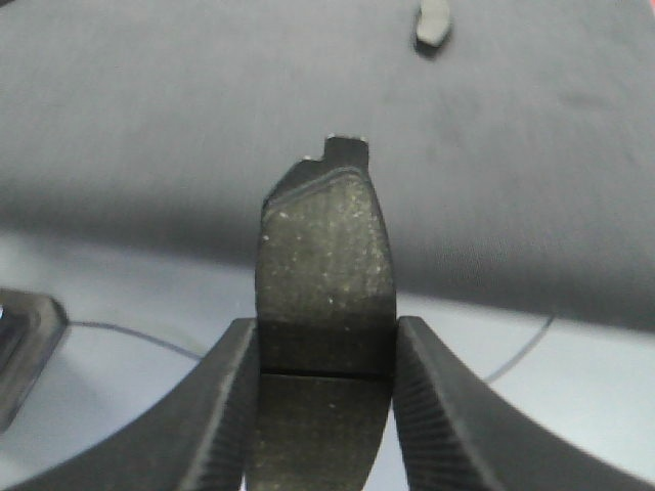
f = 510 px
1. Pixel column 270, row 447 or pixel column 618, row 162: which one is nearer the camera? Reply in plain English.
Pixel column 270, row 447 is nearer.
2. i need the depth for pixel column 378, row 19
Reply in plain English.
22.6 inches or so.
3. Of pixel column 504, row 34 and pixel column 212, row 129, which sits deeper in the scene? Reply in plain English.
Looks like pixel column 504, row 34.
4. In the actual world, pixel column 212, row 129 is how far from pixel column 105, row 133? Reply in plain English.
Roughly 3.8 inches in a straight line.
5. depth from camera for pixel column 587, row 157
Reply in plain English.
That's 17.1 inches.
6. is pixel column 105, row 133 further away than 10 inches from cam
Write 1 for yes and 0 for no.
1
